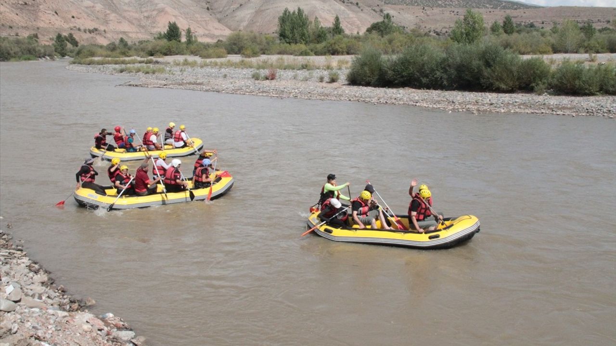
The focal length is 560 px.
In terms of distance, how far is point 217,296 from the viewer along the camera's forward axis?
24.2 feet

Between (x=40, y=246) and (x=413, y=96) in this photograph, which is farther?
(x=413, y=96)

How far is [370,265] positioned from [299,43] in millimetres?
52531

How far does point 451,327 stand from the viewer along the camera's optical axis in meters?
6.72

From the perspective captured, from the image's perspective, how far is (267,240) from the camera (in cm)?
940

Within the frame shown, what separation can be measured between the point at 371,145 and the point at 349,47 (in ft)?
114

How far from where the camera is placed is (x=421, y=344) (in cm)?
635

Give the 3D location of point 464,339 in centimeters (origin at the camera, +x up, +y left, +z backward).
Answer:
(-193, -180, -643)

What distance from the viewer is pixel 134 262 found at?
8.45 metres

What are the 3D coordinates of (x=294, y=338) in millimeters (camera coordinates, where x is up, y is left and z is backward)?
(-1915, 153, -6434)

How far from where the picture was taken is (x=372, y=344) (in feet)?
20.7

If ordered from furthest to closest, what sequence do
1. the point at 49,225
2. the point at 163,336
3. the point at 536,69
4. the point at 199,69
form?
the point at 199,69 > the point at 536,69 > the point at 49,225 > the point at 163,336

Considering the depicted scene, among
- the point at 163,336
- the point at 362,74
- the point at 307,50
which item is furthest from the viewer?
the point at 307,50

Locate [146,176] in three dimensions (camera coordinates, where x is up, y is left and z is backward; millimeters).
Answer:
(-62, 3219, -11070)

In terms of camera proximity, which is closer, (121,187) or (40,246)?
(40,246)

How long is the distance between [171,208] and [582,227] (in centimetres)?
766

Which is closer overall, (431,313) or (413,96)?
(431,313)

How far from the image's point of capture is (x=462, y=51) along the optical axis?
26438mm

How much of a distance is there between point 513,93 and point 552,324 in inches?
759

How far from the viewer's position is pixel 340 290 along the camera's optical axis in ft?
25.0

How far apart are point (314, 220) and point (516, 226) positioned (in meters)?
3.64

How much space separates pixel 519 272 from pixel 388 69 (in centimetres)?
2141

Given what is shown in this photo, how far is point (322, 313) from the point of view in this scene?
276 inches
